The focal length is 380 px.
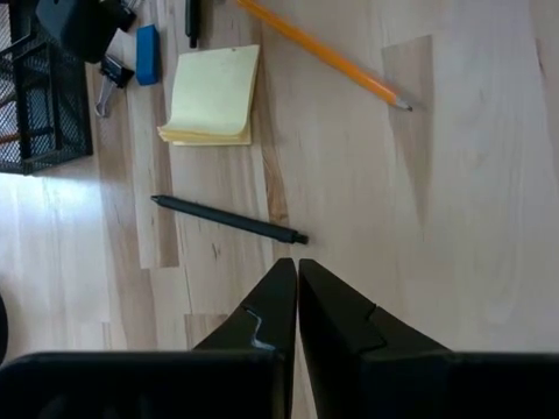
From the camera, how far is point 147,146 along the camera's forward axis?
331 mm

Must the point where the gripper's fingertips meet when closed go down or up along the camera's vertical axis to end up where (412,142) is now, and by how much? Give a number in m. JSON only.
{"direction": "up", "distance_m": 0.062}

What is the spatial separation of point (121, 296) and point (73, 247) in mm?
80

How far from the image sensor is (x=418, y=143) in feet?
0.78

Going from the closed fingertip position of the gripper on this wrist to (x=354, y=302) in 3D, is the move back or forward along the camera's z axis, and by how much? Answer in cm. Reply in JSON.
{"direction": "back", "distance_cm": 3.3}

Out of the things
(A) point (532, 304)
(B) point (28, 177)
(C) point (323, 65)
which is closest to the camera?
(A) point (532, 304)

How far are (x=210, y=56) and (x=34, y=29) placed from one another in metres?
0.17

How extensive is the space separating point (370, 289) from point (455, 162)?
0.09 meters

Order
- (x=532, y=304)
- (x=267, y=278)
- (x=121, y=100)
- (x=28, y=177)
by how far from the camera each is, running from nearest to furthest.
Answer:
(x=267, y=278)
(x=532, y=304)
(x=121, y=100)
(x=28, y=177)

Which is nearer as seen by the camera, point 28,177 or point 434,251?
point 434,251

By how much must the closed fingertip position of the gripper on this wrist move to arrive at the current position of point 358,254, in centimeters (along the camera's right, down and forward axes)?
(4.5, 1.0, 14.1)

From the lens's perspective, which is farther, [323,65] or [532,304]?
[323,65]

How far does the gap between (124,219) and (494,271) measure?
0.965 feet

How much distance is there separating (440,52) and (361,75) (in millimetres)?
48

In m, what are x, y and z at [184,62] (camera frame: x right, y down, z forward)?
(-0.079, -0.122, 0.312)

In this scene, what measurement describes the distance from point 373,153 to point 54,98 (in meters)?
0.30

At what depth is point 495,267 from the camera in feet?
0.71

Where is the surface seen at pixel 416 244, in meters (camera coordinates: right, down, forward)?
(0.085, 0.022, 0.236)

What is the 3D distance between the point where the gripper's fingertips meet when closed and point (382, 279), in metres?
0.15

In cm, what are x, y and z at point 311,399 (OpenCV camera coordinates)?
(2.2, 13.4, 26.3)

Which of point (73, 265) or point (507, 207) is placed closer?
point (507, 207)

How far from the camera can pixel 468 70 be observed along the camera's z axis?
0.23 m

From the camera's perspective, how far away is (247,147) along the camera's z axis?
0.29 meters

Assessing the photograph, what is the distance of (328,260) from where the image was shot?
0.26 metres

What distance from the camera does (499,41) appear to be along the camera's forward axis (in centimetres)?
22.0

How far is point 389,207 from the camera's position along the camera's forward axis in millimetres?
244

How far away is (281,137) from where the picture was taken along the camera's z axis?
0.908 ft
